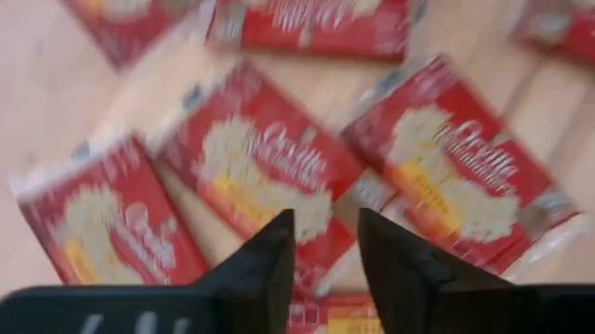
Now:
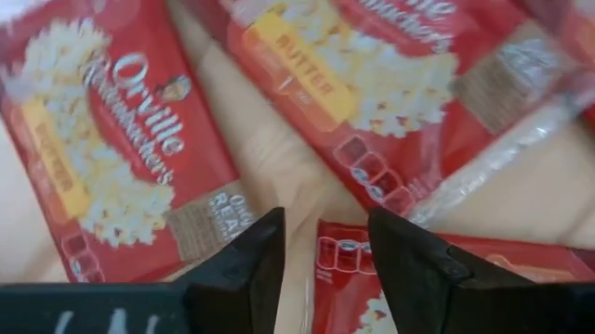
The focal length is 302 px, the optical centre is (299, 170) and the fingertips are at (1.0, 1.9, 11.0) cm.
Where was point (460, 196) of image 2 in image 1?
[340, 272]
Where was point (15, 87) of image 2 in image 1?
[58, 232]
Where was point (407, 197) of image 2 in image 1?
[313, 277]
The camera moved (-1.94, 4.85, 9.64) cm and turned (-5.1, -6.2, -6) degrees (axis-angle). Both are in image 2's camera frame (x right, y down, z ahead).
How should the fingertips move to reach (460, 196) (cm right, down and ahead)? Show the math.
Match in image 1: (340, 272)
Lens distortion: small
Without the rotation = (340, 272) rotated by (5.1, 6.2, 6) degrees = (363, 250)
Shift in x = 363 - 460 = -97 px
Pixels from centre = 363 - 299 = 64 px
Depth = (focal length × move right - pixels from centre × move ahead) / shift = (302 × (-1.94) - 64 × 9.64) / (-97) = (-585.88 - 616.96) / (-97) = -1202.84 / (-97) = 12.4 cm
Right of the camera = (x - centre x) × depth / focal length = (460 - 299) × 12.4 / 302 = 6.6 cm
Down from the camera = (y - centre y) × depth / focal length = (196 - 170) × 12.4 / 302 = 1.1 cm
From the fingertips = (right, down, depth) - fingertips = (6.6, 1.1, 12.4) - (1.0, 1.9, 11.0) = (5.6, -0.8, 1.4) cm
If I closed now, would that point be between the fingertips? no
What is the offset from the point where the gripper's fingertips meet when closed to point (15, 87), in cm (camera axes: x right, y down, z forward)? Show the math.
Match in image 1: (58, 232)
Lens distortion: small
Without the rotation = (58, 232) rotated by (5.1, 6.2, 6) degrees = (106, 179)
Shift in y = 179 - 87 = 92 px
Pixels from centre = 179 - 170 = 9 px
Depth = (focal length × move down - pixels from centre × move ahead) / shift = (302 × 4.85 - 9 × 9.64) / 92 = (1464.7 - 86.76) / 92 = 1377.94 / 92 = 15.0 cm
Right of the camera ≈ -14.3 cm
Down from the camera ≈ -4.1 cm
From the fingertips = (right, down, depth) - fingertips = (-14.3, -4.1, 15.0) - (1.0, 1.9, 11.0) = (-15.3, -6.0, 4.0) cm
If I closed now, would that point be between the fingertips? no
